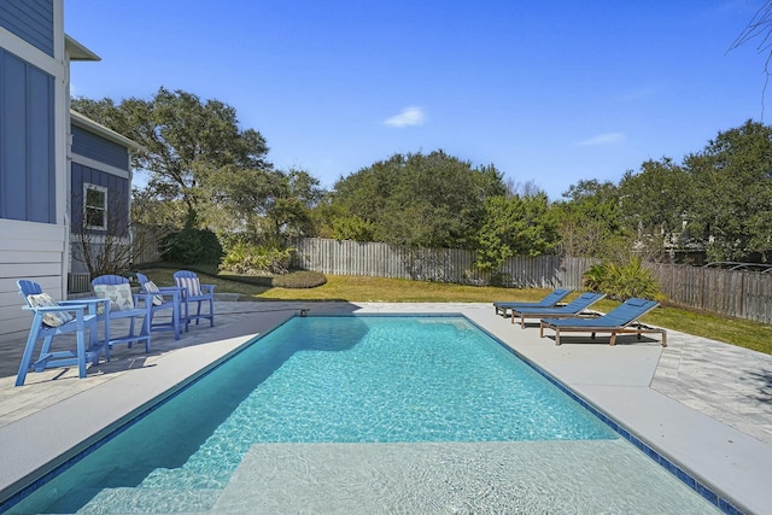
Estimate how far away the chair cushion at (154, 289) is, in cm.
613.3
